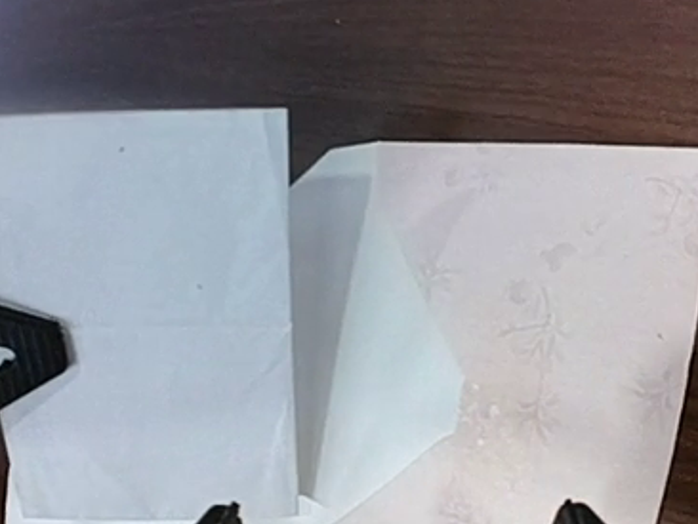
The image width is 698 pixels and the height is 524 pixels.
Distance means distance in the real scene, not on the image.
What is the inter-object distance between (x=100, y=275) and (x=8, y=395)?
48 mm

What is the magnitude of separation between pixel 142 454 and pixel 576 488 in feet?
0.409

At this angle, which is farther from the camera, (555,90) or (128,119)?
(555,90)

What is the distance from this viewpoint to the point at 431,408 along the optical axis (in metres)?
0.189

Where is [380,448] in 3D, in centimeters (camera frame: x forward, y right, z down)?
(19.7, 0.9, 5.9)

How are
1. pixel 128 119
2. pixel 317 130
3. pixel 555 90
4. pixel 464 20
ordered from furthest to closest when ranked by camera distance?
pixel 317 130 > pixel 464 20 > pixel 555 90 > pixel 128 119

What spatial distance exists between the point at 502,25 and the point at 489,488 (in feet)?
0.478

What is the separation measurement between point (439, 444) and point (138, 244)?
0.338 ft

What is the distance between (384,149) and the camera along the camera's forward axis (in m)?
0.218

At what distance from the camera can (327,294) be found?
8.71 inches

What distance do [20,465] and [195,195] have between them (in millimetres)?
107

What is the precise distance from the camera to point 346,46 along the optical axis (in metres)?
0.240

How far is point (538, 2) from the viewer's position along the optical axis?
193mm

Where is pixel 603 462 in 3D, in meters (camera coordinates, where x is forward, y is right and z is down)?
(0.157, 0.066, 0.054)

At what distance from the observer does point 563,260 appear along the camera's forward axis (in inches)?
6.86

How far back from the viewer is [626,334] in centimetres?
15.9

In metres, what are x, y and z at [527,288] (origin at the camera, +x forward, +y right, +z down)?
(0.179, 0.050, 0.008)

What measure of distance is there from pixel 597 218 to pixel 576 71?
0.155ft

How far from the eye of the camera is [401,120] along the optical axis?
21.7 cm

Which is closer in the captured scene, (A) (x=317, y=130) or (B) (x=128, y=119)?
(B) (x=128, y=119)

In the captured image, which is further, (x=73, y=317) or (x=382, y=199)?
(x=382, y=199)

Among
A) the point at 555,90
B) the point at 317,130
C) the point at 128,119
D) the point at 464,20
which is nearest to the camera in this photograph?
the point at 128,119

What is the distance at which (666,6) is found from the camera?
16.6cm
